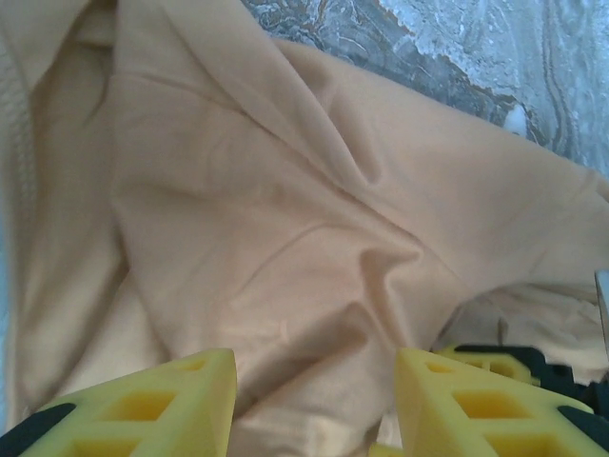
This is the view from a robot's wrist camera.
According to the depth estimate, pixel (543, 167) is 18.9 cm from the camera.
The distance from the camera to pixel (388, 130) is 15.9 cm.
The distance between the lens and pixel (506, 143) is 18.1 cm.
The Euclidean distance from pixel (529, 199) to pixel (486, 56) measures 7.8 cm.
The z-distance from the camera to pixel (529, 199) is 19.2 cm.
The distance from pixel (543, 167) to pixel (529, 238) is 3.9 cm.
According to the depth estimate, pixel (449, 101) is 18.8 cm from the camera.
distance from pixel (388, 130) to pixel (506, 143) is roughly 6.6 cm
